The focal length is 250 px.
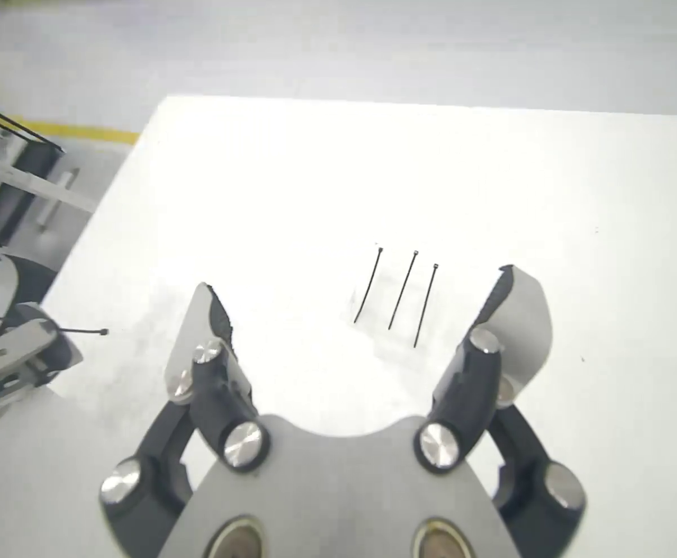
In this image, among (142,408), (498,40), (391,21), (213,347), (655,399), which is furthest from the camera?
(391,21)

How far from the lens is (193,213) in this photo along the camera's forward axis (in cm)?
46.2

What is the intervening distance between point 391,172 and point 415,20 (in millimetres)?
1548

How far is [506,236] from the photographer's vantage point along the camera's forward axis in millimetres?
284

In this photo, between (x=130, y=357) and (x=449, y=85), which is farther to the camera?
(x=449, y=85)

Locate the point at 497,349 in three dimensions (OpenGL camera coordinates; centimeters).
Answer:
(4.8, -2.1, -7.1)

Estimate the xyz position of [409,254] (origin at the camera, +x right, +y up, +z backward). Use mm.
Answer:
(96, 33, -321)

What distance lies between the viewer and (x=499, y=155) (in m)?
0.31

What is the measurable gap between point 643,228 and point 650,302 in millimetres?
83

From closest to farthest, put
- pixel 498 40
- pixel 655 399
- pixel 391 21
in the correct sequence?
pixel 655 399 < pixel 498 40 < pixel 391 21

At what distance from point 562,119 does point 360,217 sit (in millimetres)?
297

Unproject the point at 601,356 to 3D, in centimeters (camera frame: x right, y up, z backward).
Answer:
(26.4, -7.8, -22.7)

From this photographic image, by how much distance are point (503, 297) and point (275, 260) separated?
13.61 inches

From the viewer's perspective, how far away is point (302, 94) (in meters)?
1.39

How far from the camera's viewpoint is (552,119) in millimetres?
292

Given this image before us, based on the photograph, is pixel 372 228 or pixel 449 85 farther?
pixel 449 85

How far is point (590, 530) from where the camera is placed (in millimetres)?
206

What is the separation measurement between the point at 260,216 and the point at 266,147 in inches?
5.38

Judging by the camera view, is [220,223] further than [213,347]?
Yes

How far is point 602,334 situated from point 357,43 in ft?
5.84

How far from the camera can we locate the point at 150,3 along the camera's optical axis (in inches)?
81.33

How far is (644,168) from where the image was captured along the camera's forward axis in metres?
0.25

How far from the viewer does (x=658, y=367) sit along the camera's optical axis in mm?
209
